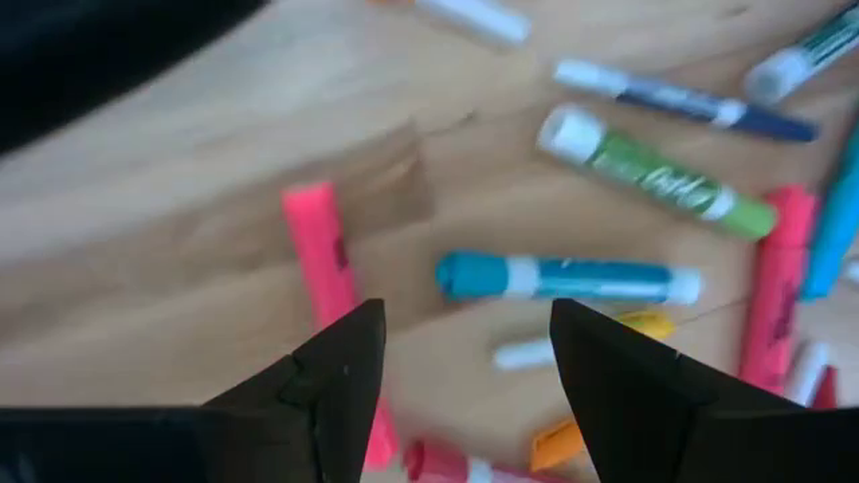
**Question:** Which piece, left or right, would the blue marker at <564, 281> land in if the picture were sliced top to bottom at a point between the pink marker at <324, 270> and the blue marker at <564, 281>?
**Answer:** Right

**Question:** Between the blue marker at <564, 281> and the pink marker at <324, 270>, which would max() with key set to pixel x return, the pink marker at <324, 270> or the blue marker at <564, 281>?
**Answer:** The blue marker

